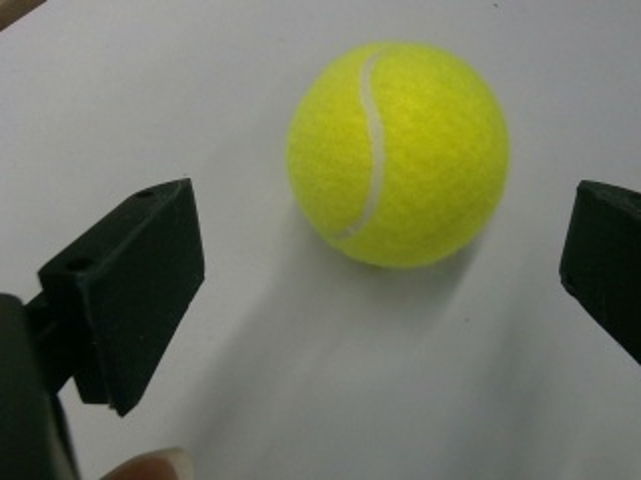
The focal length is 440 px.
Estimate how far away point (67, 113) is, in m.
0.169
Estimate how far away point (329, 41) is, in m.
0.193
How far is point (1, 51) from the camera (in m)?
0.177
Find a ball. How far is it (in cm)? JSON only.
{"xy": [397, 153], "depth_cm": 10.4}
